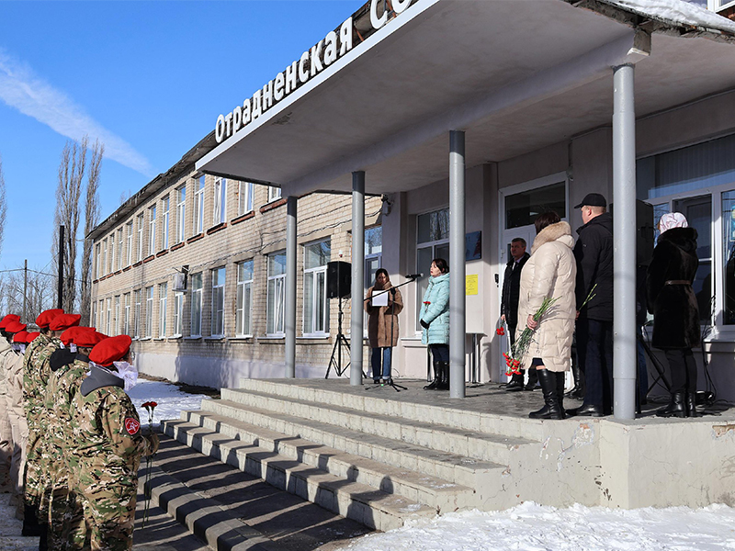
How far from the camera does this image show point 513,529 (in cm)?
523

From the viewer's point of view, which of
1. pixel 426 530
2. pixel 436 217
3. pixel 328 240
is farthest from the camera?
pixel 328 240

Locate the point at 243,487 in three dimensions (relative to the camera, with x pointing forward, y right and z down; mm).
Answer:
(7543, -1228, 2090)

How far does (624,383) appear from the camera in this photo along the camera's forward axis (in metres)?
6.06

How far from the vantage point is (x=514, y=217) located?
1084 centimetres

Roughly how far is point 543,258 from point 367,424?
2689mm

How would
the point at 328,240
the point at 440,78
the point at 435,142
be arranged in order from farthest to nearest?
1. the point at 328,240
2. the point at 435,142
3. the point at 440,78

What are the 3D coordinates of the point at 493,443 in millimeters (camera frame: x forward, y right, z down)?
(5953, 984, 1306)

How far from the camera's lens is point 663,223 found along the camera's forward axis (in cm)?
681

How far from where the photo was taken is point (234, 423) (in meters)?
10.0

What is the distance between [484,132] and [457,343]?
2941 mm

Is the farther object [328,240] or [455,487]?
[328,240]

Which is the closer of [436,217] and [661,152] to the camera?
[661,152]

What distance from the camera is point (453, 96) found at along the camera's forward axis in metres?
8.16

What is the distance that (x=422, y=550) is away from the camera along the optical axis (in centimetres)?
484

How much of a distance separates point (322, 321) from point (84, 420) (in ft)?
39.6

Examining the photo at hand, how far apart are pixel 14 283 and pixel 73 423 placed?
251 feet

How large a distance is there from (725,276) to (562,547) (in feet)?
14.2

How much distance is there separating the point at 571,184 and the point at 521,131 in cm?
96

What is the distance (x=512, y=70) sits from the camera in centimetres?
733

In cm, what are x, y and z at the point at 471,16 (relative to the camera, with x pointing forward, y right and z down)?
(628, 86, -213)

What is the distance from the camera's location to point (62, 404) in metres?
4.68
